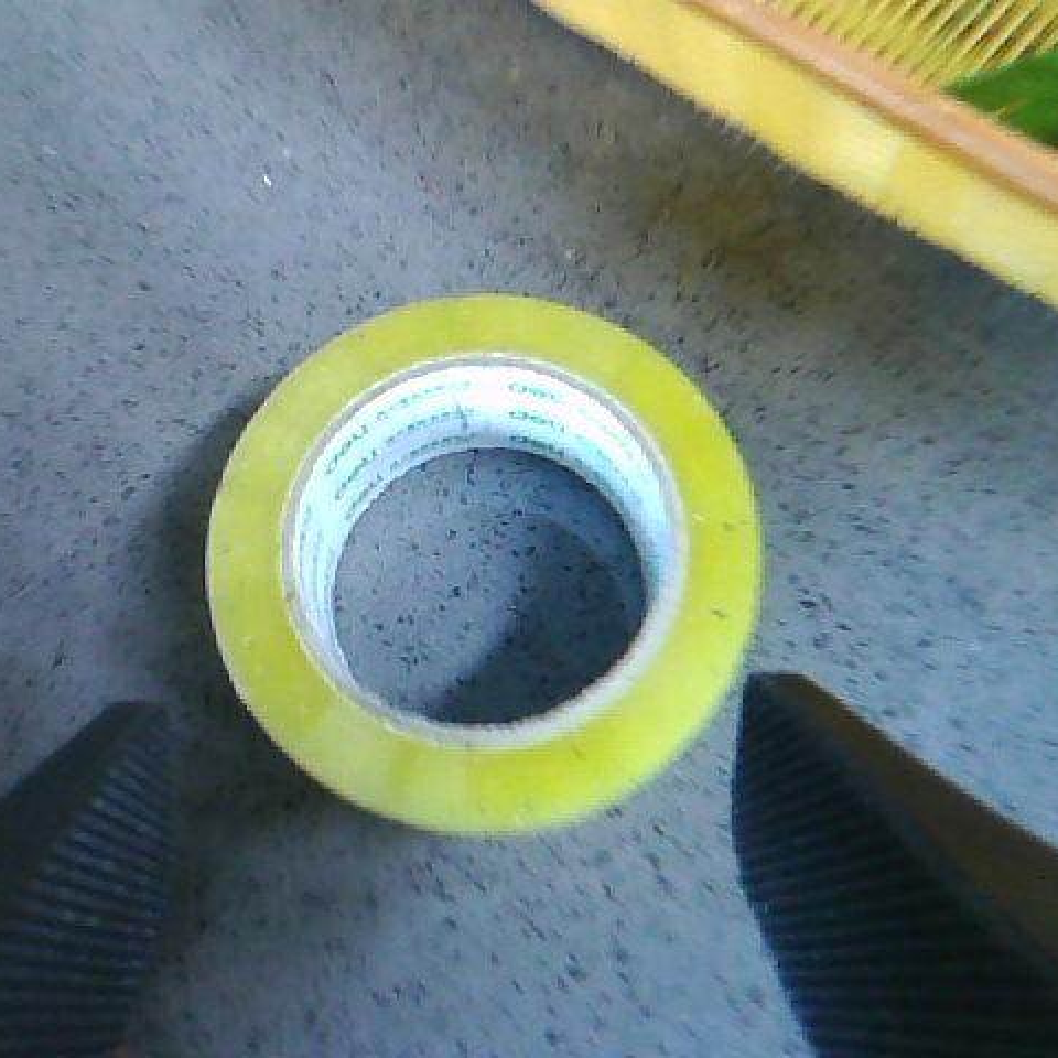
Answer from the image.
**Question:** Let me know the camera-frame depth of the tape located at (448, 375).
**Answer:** Roughly 9.3 inches from the viewpoint.

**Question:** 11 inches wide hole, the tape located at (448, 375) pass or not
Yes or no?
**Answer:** yes

